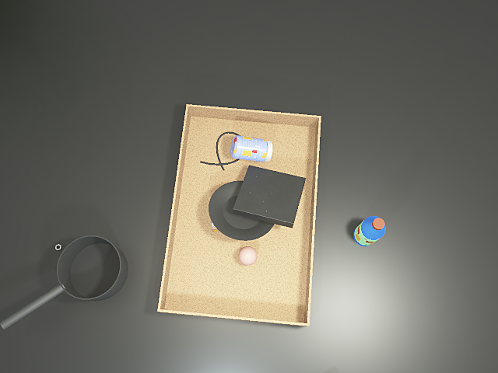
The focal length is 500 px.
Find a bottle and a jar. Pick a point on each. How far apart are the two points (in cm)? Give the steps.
Bottle: at (369, 231), depth ≈ 130.9 cm
Jar: at (250, 148), depth ≈ 142.8 cm
Difference in the image plane ≈ 38.7 cm
Depth difference = 142.8 − 130.9 = 11.9 cm
Distance = √(difference in the image plane² + depth difference²) = √(38.7² + 11.9²) = 40.5 cm
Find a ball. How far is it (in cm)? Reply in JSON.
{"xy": [247, 256], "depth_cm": 136.6}
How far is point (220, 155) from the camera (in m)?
1.505
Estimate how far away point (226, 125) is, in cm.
153.3
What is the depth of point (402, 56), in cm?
160.8
